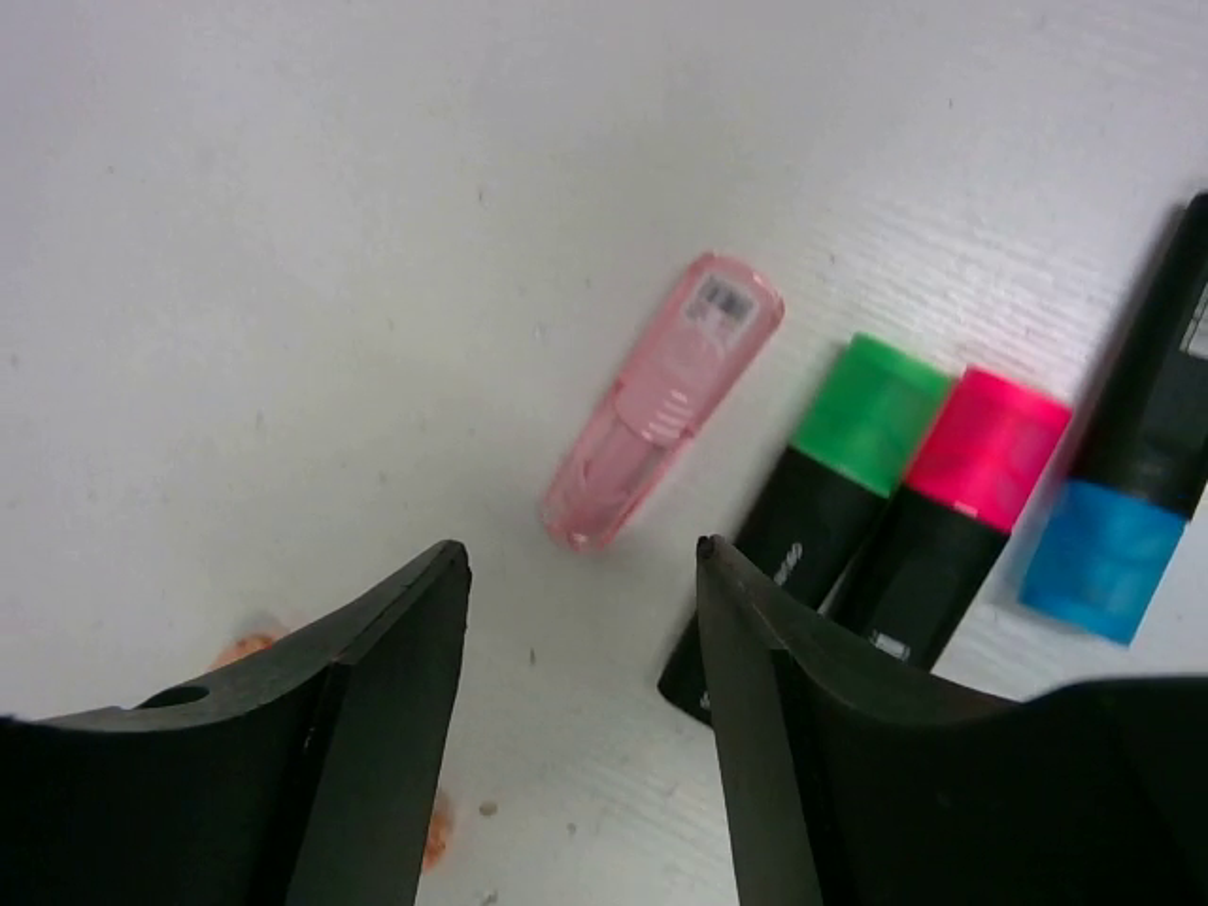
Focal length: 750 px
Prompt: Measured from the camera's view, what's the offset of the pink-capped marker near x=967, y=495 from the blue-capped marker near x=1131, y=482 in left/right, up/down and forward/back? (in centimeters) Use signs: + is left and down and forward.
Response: 3.5, 0.3, 0.3

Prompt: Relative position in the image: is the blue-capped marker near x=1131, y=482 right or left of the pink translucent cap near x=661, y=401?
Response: right

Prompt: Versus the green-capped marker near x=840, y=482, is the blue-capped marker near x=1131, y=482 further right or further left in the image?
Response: right

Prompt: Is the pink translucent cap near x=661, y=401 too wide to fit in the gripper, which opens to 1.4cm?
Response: yes

